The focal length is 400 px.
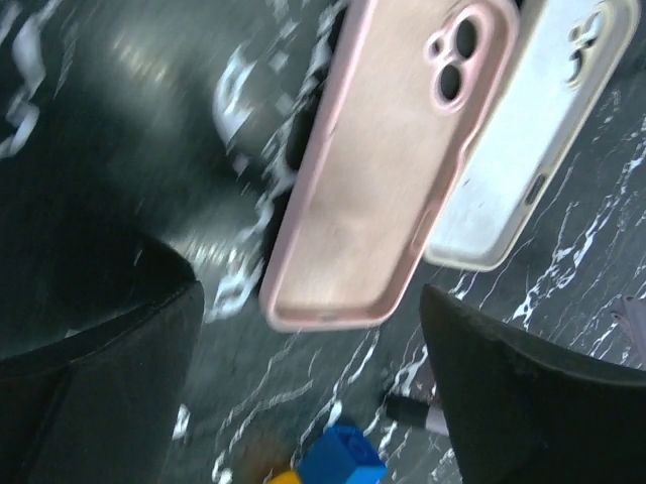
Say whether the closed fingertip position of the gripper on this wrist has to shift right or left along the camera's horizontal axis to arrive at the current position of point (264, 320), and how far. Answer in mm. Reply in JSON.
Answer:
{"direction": "left", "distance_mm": 21}

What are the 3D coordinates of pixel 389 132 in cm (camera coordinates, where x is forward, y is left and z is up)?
(16.3, -3.0, 4.6)

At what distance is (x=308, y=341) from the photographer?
0.655 ft

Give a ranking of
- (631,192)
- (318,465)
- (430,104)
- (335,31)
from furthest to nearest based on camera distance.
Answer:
(631,192), (318,465), (430,104), (335,31)

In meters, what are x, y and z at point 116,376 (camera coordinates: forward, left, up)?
(0.085, 0.043, -0.029)

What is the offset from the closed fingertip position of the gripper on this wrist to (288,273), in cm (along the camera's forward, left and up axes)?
(2.1, 1.0, 0.6)

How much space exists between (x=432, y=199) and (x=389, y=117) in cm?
5.0

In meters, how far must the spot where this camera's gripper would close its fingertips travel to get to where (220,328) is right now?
0.046

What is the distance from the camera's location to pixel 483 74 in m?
0.171

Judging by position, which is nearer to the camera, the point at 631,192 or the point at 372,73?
the point at 372,73

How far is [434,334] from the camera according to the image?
0.435ft

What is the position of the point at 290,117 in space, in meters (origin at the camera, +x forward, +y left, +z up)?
(0.141, 0.009, 0.046)

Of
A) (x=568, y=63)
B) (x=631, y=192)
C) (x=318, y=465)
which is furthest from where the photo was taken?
(x=631, y=192)

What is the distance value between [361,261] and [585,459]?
131 mm

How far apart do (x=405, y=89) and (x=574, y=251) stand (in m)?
0.235

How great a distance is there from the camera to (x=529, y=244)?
266 mm

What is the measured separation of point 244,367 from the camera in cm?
18.6

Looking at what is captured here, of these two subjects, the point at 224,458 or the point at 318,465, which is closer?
the point at 224,458

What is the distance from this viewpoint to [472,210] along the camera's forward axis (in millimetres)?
214

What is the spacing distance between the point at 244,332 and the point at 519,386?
0.122 m

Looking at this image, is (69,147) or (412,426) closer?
(69,147)

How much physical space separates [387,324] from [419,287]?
0.028 m

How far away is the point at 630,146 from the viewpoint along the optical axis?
0.904 feet

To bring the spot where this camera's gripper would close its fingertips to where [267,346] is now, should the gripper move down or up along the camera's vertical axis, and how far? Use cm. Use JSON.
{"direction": "down", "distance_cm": 3.0}

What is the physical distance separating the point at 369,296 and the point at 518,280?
0.461ft

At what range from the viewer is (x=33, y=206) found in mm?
114

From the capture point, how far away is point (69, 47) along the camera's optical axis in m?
0.102
